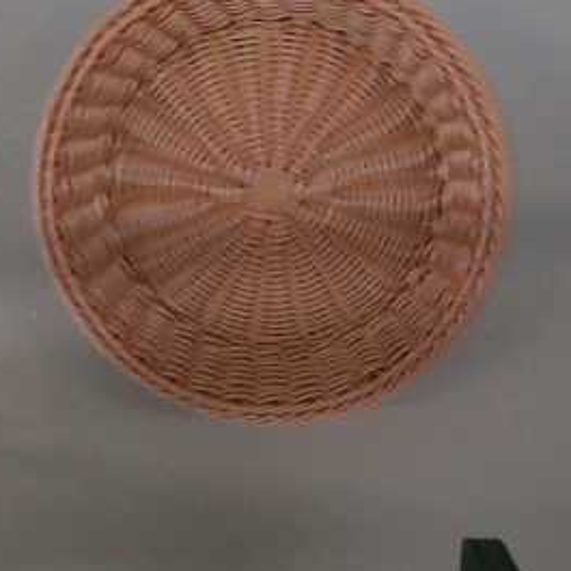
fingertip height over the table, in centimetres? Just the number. 42.0
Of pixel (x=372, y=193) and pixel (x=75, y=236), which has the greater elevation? pixel (x=75, y=236)
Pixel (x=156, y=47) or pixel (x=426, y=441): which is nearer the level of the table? pixel (x=426, y=441)
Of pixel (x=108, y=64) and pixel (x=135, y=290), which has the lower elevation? pixel (x=135, y=290)
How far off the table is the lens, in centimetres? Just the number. 56.4
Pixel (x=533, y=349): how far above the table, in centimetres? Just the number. 0.0
